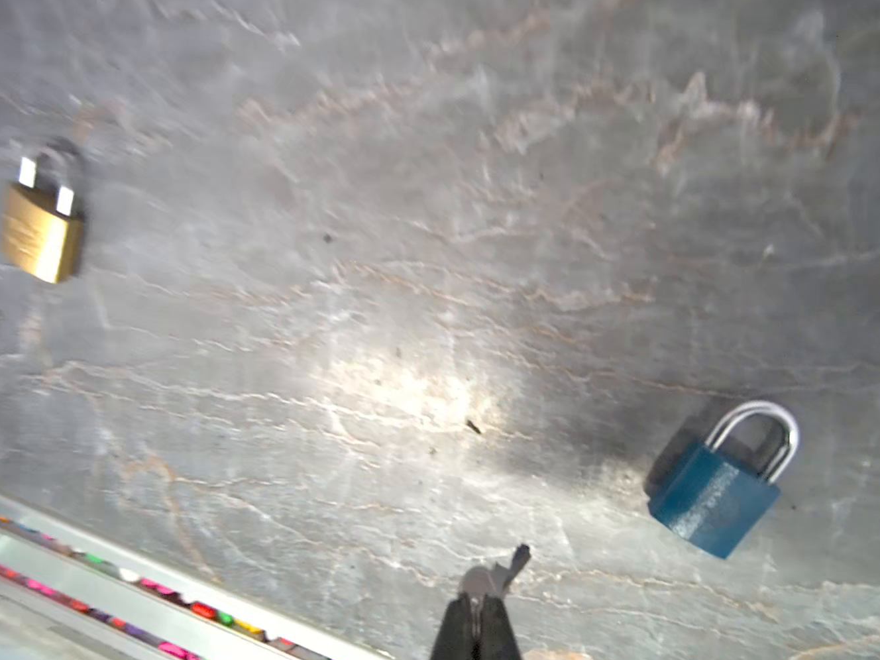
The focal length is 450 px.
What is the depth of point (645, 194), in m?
0.117
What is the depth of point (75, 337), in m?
0.177
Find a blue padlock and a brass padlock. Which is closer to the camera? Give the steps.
Blue padlock: at (710, 502), depth: about 12.1 cm
Brass padlock: at (43, 223), depth: about 15.6 cm
Depths: 12.1 < 15.6
Closer to the camera: blue padlock
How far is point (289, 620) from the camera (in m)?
0.188
